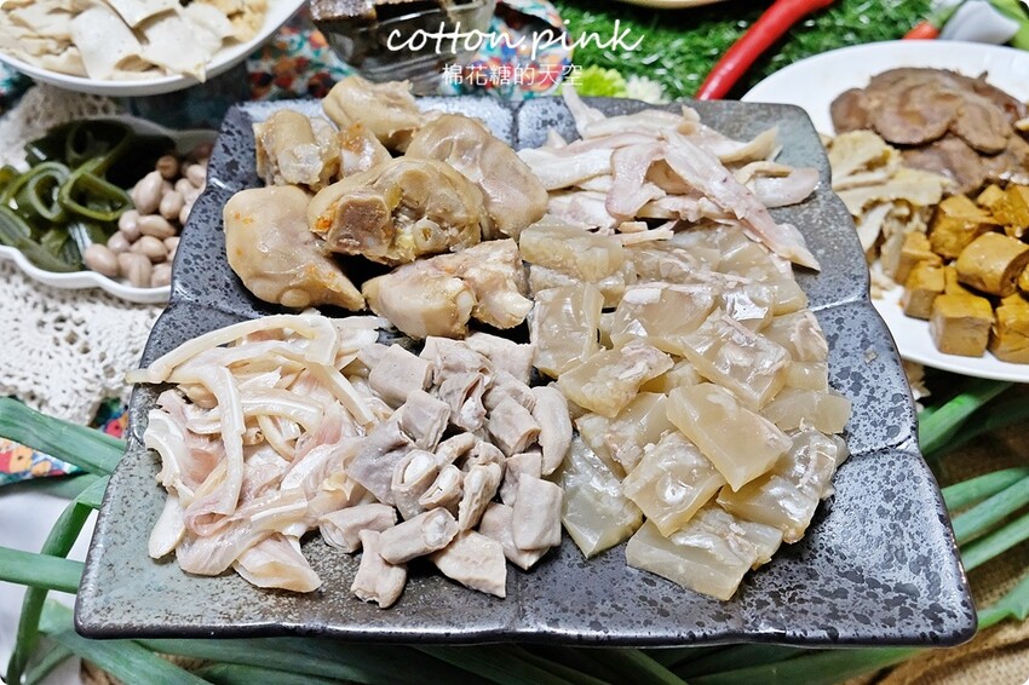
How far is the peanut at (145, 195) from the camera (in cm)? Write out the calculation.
Edges: (149, 173), (149, 214)
Actual size ~ 1.8 cm
Size in pixels = 214 - 173 = 41 px
Focal length ~ 910 px
Distance = focal length * actual size / size in pixels = 910 * 1.8 / 41 = 40.0 cm
